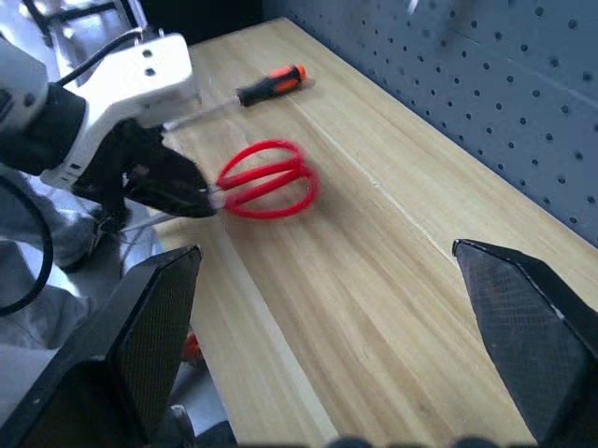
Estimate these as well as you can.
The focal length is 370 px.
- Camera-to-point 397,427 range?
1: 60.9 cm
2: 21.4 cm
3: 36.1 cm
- 2
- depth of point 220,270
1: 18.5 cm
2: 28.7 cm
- 2
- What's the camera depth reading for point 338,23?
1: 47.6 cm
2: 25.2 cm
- 1
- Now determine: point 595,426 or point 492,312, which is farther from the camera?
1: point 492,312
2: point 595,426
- 1
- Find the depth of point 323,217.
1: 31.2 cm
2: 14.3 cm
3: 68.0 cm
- 1
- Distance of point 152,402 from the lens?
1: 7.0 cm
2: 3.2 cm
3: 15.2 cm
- 1
